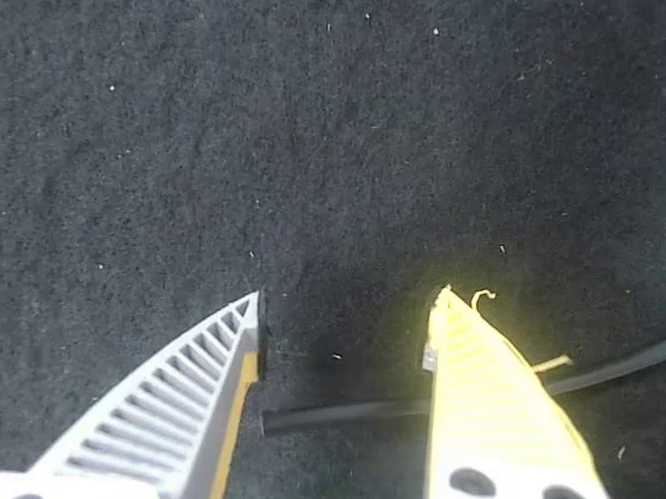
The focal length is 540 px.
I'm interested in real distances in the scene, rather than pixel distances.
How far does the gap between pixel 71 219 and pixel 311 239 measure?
2.61 inches

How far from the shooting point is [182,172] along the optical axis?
148 mm

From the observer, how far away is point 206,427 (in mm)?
82

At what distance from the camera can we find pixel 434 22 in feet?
0.499

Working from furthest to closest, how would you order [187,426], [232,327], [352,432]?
[352,432], [232,327], [187,426]

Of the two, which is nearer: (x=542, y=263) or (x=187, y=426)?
(x=187, y=426)

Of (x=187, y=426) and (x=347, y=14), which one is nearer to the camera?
(x=187, y=426)

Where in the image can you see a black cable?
(352, 411)

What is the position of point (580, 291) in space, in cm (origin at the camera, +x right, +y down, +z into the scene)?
(6.6, 1.1, 14.8)

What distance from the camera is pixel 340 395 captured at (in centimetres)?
14.5

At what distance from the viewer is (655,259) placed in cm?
14.9

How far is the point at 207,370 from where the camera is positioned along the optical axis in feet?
0.320

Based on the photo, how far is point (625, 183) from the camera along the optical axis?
15.0 cm

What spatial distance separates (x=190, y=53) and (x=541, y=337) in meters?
0.123

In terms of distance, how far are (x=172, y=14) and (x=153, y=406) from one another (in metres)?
0.114

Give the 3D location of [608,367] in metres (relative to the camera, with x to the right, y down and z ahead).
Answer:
(0.072, 0.031, 0.146)

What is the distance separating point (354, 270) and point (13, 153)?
100mm

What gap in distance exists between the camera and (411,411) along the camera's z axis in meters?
0.145
